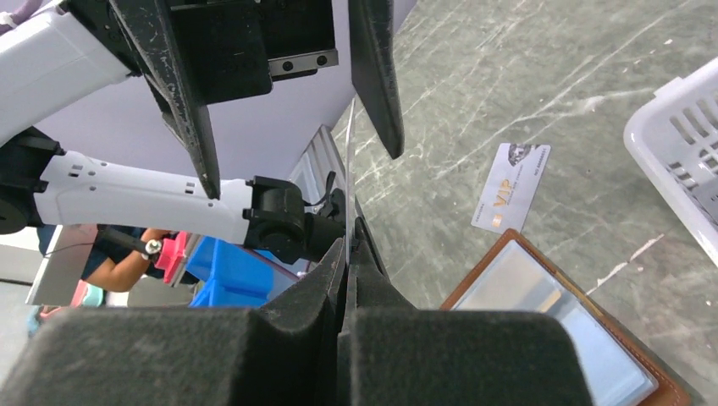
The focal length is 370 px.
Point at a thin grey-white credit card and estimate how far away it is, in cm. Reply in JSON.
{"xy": [519, 161], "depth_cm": 33.5}
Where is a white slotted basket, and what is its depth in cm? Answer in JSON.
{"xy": [671, 127], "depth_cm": 22.5}
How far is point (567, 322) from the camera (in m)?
0.25
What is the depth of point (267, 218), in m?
0.41
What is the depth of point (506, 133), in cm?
35.7
